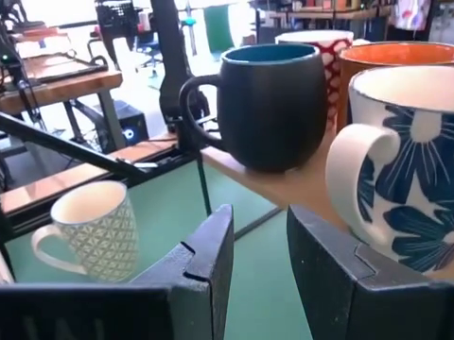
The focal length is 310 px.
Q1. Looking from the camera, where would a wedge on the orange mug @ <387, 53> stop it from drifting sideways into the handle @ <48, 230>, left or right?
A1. left

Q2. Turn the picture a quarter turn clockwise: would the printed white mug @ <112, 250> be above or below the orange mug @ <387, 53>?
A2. above

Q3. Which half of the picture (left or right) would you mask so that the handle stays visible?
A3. right

